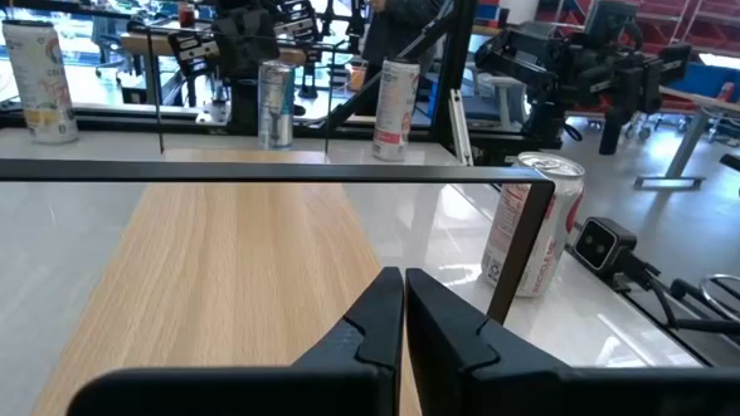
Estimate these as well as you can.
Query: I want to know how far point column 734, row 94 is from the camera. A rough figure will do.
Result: 2191 mm
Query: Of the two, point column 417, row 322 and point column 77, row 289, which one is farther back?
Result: point column 77, row 289
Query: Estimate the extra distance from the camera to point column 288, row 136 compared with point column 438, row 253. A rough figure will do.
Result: 230 mm
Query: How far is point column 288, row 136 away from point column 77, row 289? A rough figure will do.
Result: 406 mm
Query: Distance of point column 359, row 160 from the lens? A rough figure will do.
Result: 660 mm
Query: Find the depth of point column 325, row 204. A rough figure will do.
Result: 378 mm
